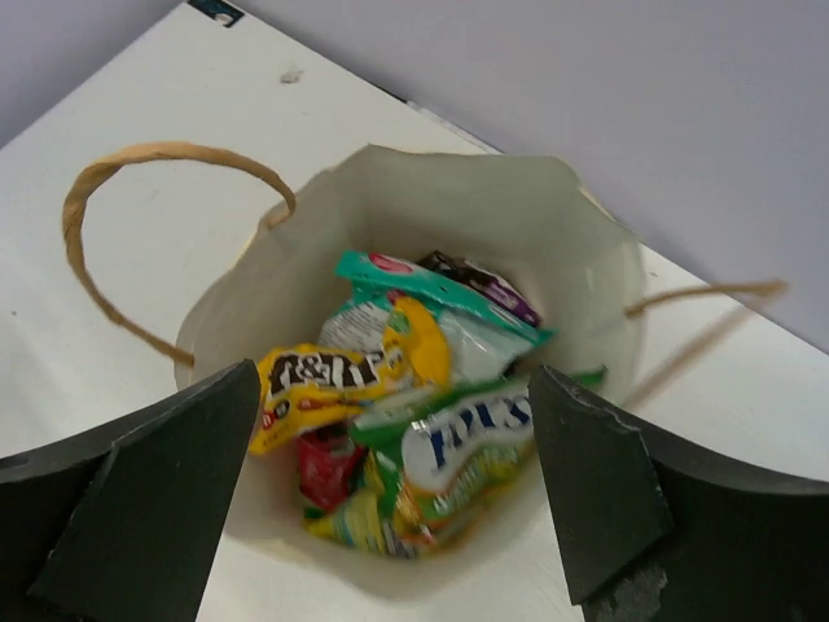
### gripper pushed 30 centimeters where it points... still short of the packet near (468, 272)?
No.

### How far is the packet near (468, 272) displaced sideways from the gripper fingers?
4.2 centimeters to the right.

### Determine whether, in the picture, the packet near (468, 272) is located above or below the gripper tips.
Above.

